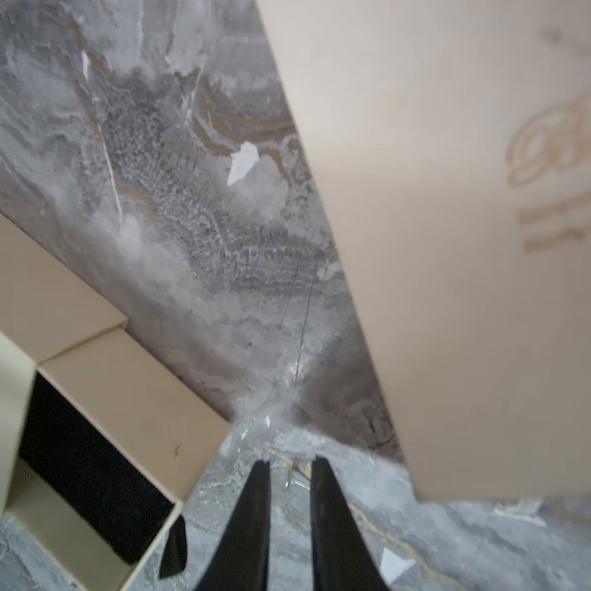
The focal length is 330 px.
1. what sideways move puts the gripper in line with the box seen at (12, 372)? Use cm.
Lining my fingers up with the box seen at (12, 372) takes a sideways move of 8.3cm to the left.
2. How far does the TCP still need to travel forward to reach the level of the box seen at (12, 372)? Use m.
The approach depth from the fingertips to the box seen at (12, 372) is about 0.014m.
